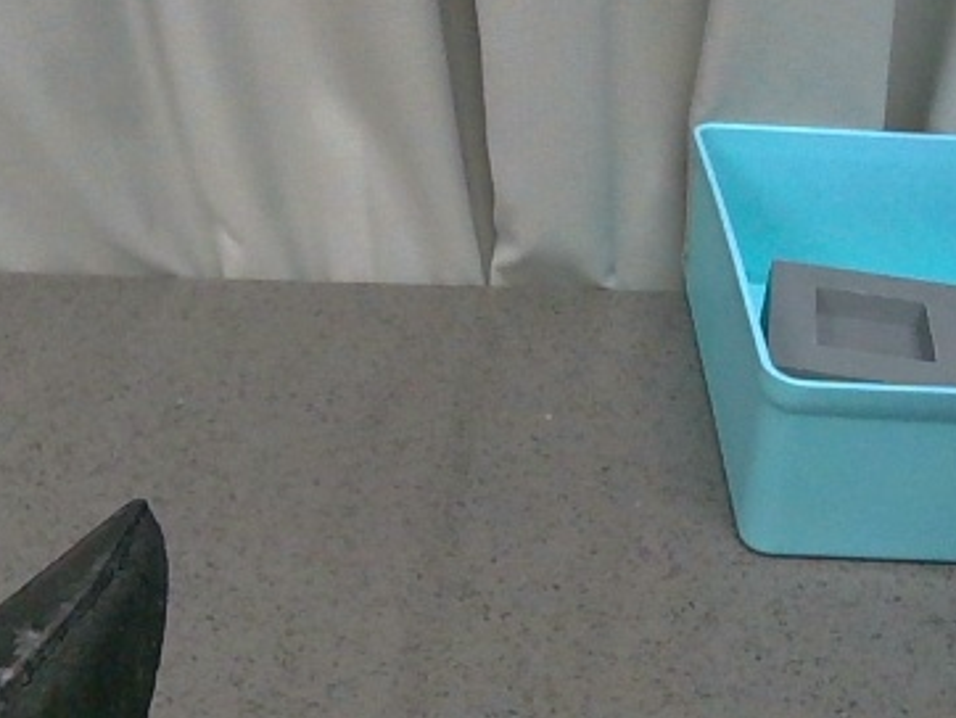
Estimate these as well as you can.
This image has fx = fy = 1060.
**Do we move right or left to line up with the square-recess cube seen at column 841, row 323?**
Right

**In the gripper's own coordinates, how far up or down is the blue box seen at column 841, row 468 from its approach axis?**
Down 7.4 inches

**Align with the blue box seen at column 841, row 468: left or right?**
Right

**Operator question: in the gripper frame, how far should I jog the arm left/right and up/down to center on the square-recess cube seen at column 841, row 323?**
Right 5.9 inches, then down 6.7 inches

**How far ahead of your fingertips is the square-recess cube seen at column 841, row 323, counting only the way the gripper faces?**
13.4 inches

